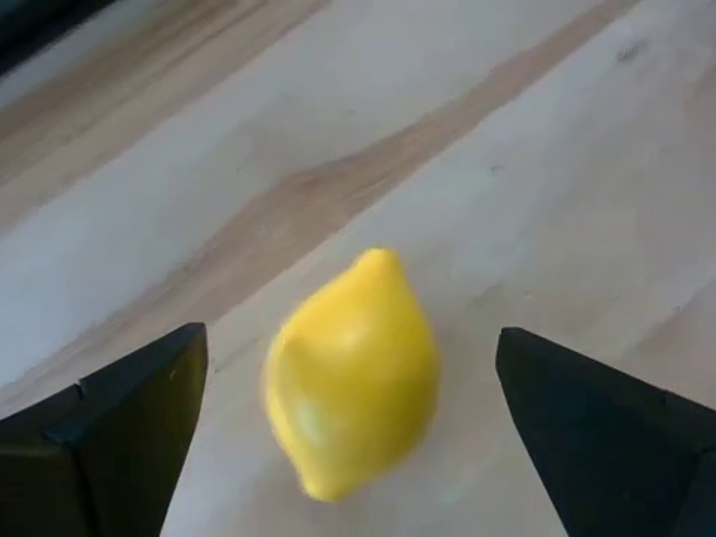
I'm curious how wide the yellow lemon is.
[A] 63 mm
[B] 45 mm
B
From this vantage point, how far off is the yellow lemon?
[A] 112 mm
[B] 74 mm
A
